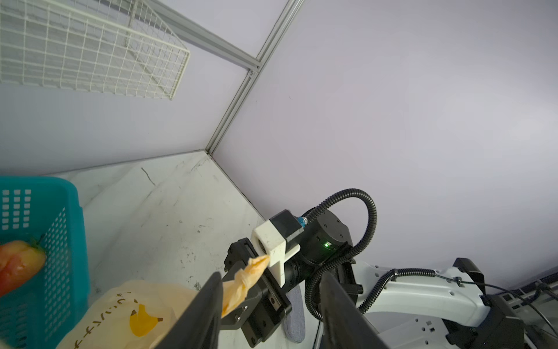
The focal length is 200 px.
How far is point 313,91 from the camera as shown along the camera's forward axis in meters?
0.67

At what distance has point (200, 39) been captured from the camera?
1.503ft

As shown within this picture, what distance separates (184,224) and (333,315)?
1.816 feet

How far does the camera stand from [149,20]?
36.3 centimetres

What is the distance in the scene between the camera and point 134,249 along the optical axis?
43.5 centimetres

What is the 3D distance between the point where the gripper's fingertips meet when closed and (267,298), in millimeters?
166

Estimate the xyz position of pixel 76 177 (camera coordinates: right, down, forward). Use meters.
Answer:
(-0.461, 0.013, 0.457)

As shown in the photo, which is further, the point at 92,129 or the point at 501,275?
the point at 501,275

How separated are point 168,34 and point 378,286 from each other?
58.4 centimetres

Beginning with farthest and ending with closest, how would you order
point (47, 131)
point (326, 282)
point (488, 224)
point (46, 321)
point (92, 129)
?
point (488, 224)
point (92, 129)
point (47, 131)
point (46, 321)
point (326, 282)

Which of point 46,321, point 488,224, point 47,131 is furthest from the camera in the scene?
point 488,224

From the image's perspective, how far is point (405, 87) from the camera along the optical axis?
563 millimetres

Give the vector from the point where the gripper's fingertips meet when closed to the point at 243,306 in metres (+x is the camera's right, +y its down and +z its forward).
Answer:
(-0.032, 0.086, 0.120)

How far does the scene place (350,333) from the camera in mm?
61

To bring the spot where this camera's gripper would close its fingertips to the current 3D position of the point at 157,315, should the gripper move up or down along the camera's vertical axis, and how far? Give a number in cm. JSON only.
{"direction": "down", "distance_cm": 9.1}

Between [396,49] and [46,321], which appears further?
[396,49]

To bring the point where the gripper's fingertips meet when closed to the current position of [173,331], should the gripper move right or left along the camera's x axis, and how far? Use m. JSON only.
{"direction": "left", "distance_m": 0.031}

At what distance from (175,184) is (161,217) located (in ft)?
0.42

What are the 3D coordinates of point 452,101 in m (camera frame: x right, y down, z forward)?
(0.483, -0.178, 0.527)

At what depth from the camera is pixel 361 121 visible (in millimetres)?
627

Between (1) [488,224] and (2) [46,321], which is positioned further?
(1) [488,224]

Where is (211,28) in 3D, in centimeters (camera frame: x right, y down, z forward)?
(-15.5, -33.2, 48.5)

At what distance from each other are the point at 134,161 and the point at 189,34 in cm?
38.1

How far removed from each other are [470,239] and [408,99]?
0.42m

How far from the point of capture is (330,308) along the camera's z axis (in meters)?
0.08

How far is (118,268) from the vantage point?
0.40m

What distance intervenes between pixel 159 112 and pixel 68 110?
0.19 meters
